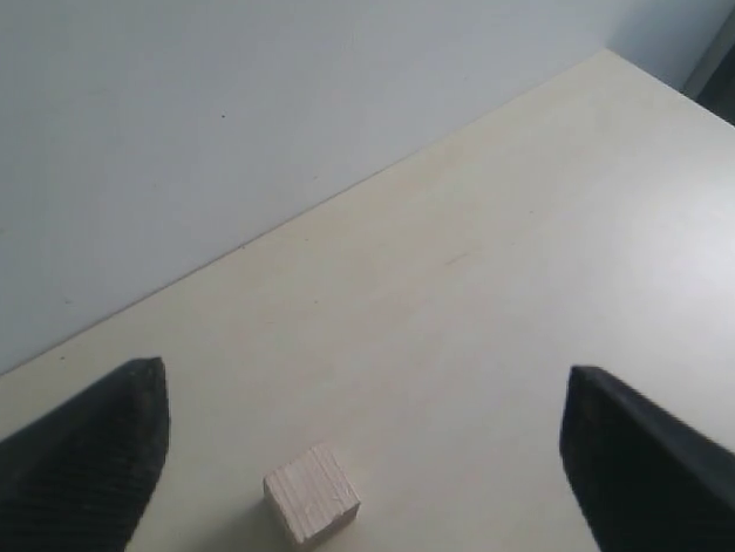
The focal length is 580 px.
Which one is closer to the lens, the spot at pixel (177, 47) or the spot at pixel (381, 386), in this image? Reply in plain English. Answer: The spot at pixel (177, 47) is nearer the lens.
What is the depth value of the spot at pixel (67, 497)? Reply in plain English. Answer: Looks like 8.5 centimeters.
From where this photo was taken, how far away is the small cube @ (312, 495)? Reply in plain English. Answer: I'd say 39.5 centimeters.
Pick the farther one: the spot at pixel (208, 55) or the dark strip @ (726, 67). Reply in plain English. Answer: The dark strip @ (726, 67) is deeper.
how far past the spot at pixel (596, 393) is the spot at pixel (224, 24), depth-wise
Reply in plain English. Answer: My estimate is 25.7 centimeters.
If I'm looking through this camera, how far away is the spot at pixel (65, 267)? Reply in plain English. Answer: Somewhere near 43.2 centimeters.
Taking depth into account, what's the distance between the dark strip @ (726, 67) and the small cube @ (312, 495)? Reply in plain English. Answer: My estimate is 126.4 centimeters.
